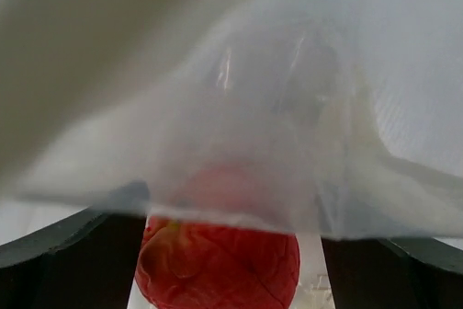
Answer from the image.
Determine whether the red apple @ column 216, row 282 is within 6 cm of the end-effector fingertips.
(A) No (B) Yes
B
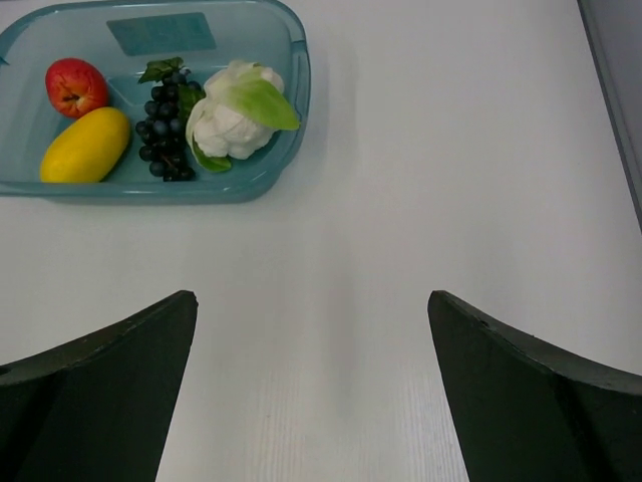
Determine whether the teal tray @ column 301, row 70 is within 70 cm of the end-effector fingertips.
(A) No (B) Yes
B
